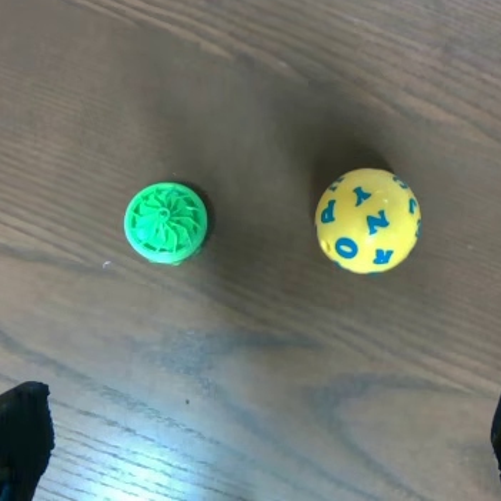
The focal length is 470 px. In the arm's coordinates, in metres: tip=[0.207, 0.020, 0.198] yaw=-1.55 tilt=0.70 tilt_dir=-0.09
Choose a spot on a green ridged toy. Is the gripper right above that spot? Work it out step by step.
Green ridged toy: pixel (166, 220)
Spot straight below the gripper: (232, 373)
Gap right in the image ≈ -0.044 m
Gap up in the image ≈ 0.092 m
Image right, in the arm's axes = (cos(yaw), sin(yaw)) = (cos(-1.55), sin(-1.55)) = (0.021, -1.000)
Image up, in the arm's axes = (-sin(yaw), cos(yaw)) = (1.000, 0.021)
Move = gap right × image right + gap up × image up = -0.044 × (0.021, -1.000) + 0.092 × (1.000, 0.021) = (0.091, 0.046) m
Target = tip + move = (0.207, 0.020) + (0.091, 0.046) = (0.298, 0.066) m
Distance to move = √(0.091² + 0.046²) = 0.102 m
Lined up (within 0.02 m)? 0.102 ≥ 0.02, so no
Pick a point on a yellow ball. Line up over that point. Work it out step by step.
Yellow ball: pixel (368, 209)
Spot straight below the gripper: (232, 373)
Gap right in the image ≈ 0.073 m
Gap up in the image ≈ 0.093 m
Image right, in the arm's axes = (cos(yaw), sin(yaw)) = (cos(-1.55), sin(-1.55)) = (0.021, -1.000)
Image up, in the arm's axes = (-sin(yaw), cos(yaw)) = (1.000, 0.021)
Move = gap right × image right + gap up × image up = 0.073 × (0.021, -1.000) + 0.093 × (1.000, 0.021) = (0.095, -0.071) m
Target = tip + move = (0.207, 0.020) + (0.095, -0.071) = (0.302, -0.051) m
Distance to move = √(0.095² + (-0.071)²) = 0.119 m
Lined up before the move (within 0.02 m)? 0.119 ≥ 0.02, so no
